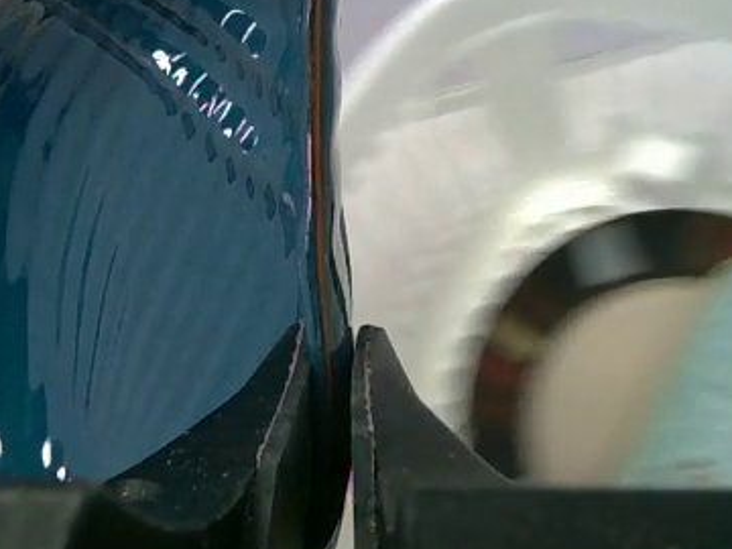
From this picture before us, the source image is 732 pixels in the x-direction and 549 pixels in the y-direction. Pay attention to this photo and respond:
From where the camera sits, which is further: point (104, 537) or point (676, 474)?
point (676, 474)

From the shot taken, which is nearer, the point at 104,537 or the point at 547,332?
the point at 104,537

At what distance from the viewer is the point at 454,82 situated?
42.7 centimetres

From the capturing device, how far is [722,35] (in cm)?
36.2

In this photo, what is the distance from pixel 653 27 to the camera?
0.382 metres

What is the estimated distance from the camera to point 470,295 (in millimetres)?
489

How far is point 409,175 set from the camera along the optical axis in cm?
43.7

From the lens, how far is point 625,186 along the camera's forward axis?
0.459 metres

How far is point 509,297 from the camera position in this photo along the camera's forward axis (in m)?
0.387

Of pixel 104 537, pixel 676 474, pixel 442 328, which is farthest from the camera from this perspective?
pixel 442 328

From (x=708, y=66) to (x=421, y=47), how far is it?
0.140 meters

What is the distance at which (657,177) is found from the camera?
17.07 inches

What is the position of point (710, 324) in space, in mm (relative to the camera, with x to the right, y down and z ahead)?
(163, 24, 375)

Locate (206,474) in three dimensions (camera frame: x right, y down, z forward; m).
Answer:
(-0.016, 0.020, 0.082)

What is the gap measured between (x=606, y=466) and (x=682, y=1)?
0.707 ft

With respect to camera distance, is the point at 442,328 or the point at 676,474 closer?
the point at 676,474

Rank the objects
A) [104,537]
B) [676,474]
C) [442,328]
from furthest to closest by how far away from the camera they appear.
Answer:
[442,328] > [676,474] > [104,537]

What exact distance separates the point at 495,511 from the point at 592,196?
1.568ft

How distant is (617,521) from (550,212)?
18.83 inches

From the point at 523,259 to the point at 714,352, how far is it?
0.146 meters

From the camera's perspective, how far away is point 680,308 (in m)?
0.388

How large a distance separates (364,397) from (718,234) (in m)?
0.333

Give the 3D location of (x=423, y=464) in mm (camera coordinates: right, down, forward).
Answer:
(6, 20, 86)
